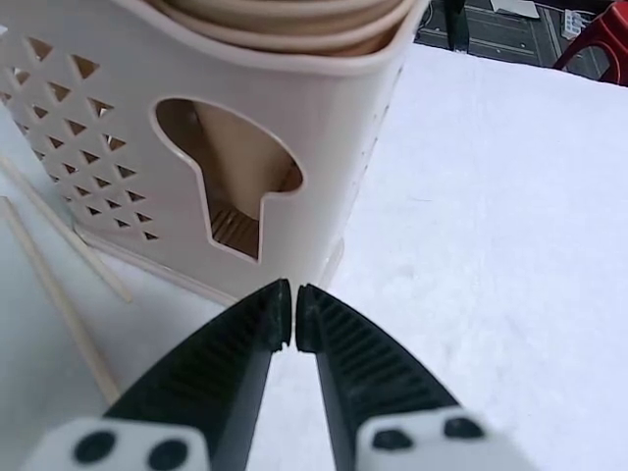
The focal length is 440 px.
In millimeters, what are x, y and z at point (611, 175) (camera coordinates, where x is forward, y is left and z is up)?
(316, -204, 43)

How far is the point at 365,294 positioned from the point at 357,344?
134 millimetres

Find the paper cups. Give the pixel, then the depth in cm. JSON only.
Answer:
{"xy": [285, 25], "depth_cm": 9.5}

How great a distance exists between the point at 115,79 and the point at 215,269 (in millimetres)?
97

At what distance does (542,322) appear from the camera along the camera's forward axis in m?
0.244

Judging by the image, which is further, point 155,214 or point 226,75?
point 155,214

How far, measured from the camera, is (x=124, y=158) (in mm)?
159

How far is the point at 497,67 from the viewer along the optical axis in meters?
0.369

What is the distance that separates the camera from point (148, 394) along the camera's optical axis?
0.291 ft

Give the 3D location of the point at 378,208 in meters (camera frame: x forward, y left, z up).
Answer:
(0.273, -0.033, 0.017)

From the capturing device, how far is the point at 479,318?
241 millimetres

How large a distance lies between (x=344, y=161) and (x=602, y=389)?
19.8 centimetres

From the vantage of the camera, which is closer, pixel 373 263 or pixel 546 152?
pixel 373 263

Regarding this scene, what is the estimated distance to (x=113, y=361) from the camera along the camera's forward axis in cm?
20.5

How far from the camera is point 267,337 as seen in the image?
116mm

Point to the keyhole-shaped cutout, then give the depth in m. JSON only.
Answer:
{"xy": [231, 171], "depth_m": 0.156}

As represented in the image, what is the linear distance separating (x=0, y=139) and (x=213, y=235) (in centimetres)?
18.8

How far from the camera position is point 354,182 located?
0.156 meters

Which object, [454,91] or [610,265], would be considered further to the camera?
[454,91]
